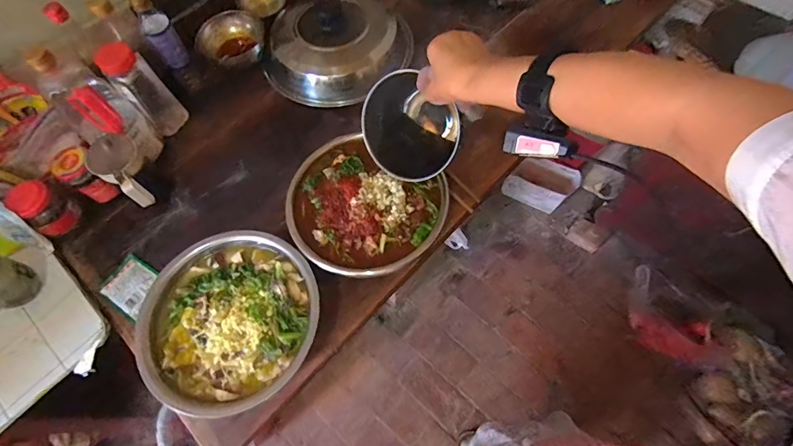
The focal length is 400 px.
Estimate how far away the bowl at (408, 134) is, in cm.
70.8
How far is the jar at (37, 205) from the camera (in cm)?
76.2
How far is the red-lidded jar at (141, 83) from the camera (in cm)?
83.7
